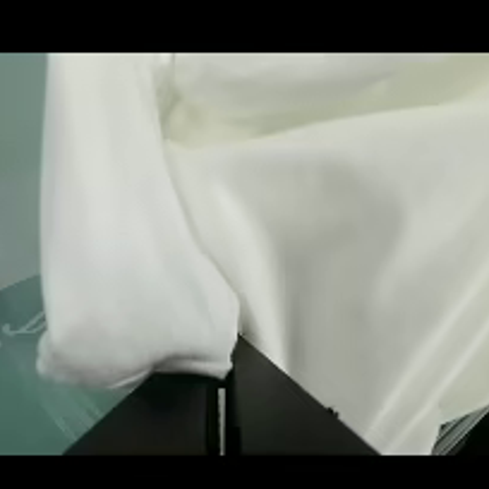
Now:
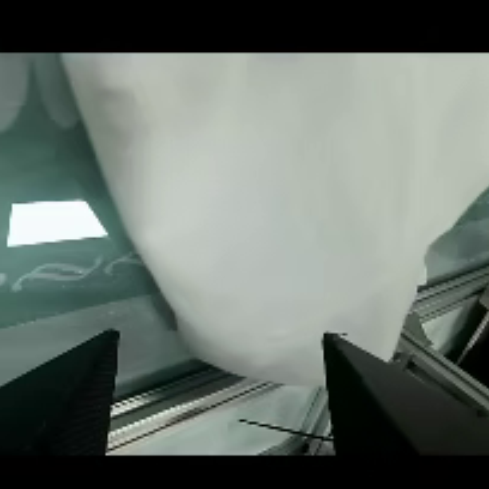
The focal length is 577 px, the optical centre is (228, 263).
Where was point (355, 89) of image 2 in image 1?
out of view
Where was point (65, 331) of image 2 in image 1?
out of view
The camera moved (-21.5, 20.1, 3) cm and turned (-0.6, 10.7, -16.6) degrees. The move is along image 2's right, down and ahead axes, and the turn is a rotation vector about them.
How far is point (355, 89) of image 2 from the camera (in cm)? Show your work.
Match in image 1: out of view, so can't triangulate
Depth ≈ 25.5 cm
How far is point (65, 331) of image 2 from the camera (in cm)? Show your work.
Match in image 1: out of view, so can't triangulate
Depth ≈ 21.7 cm
